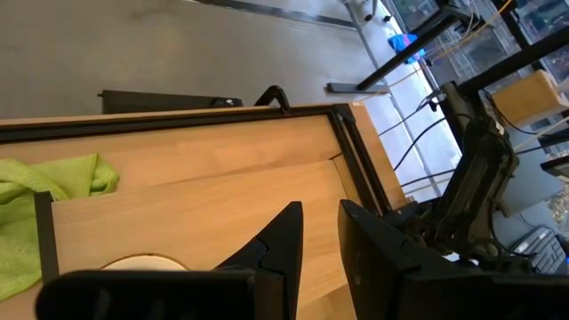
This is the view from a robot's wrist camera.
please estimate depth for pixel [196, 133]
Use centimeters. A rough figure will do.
Roughly 55 cm.
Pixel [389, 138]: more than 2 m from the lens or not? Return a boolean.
true
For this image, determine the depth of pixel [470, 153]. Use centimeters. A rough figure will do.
The camera is 61 cm from pixel [470, 153].
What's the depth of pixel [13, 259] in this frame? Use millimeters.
Estimated at 343 mm.
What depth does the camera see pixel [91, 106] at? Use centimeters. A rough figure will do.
Roughly 125 cm.
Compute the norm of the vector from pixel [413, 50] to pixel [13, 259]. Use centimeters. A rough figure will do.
229 cm or so.
